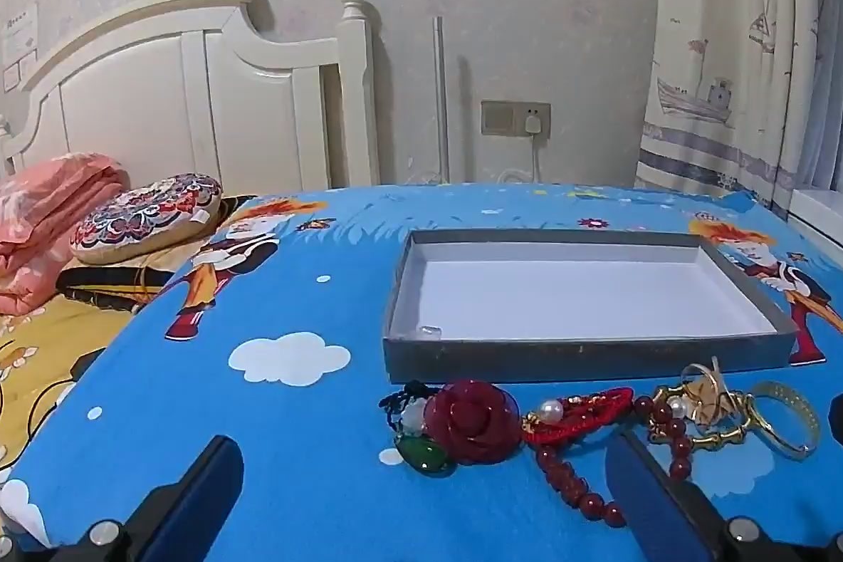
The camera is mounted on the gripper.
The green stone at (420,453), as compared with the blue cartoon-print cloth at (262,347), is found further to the right in the image.
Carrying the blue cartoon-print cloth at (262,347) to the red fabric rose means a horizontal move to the right in the frame.
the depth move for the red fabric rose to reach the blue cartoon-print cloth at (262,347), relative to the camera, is farther
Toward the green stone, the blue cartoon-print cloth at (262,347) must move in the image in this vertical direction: down.
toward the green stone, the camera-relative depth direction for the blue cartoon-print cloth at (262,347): closer
